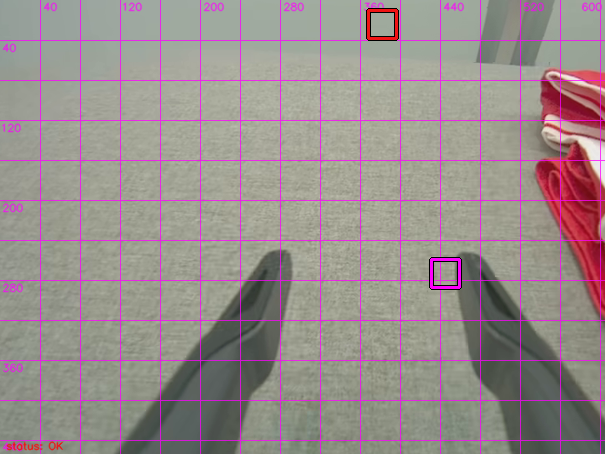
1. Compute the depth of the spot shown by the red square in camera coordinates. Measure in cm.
approx. 63.5 cm
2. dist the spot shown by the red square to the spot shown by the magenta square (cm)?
approx. 57.7 cm
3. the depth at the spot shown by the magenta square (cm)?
approx. 17.2 cm
